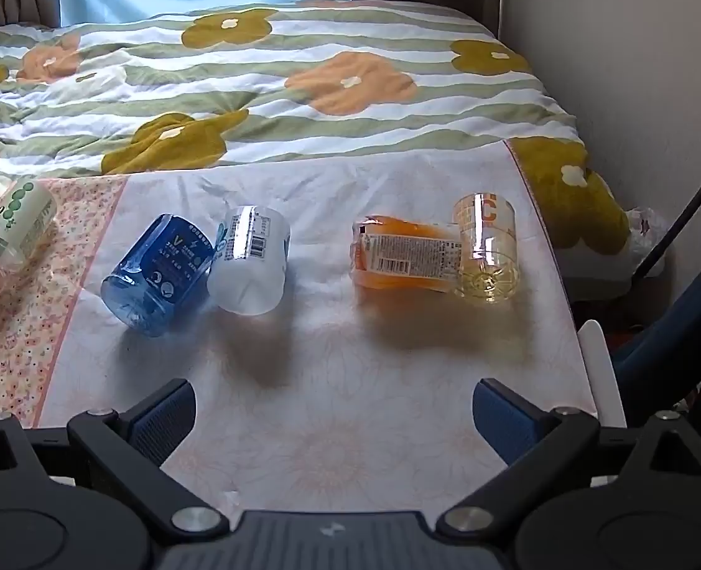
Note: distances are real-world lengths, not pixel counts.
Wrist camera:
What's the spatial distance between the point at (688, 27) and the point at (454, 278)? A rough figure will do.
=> About 75 centimetres
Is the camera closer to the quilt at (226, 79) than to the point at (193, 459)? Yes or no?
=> No
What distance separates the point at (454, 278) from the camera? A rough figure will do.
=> About 36 centimetres
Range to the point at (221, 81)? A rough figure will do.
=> About 96 centimetres
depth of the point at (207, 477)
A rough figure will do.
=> About 29 centimetres
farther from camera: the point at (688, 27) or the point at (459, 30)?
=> The point at (459, 30)
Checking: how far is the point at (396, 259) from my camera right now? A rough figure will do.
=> About 36 centimetres
